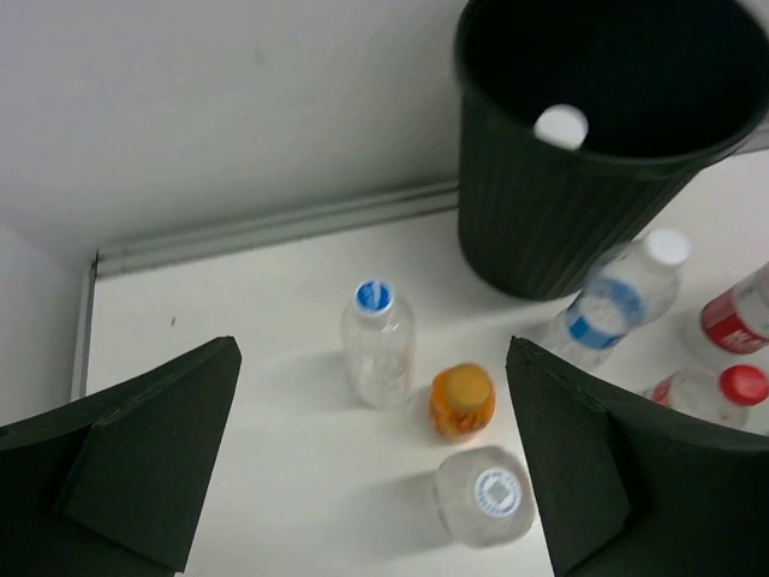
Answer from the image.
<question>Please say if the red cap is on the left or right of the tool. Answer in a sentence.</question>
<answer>Compared with the jaws, the red cap is off to the right.</answer>
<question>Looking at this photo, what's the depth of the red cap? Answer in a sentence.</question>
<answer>Measured from the camera, the red cap is 34.8 cm away.</answer>
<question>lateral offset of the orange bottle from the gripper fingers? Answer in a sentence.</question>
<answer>Lining my fingers up with the orange bottle takes a sideways move of 7.0 cm right.</answer>
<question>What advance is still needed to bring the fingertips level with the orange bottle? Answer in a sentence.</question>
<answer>To be level with the orange bottle, the gripper must still advance 10.1 cm.</answer>
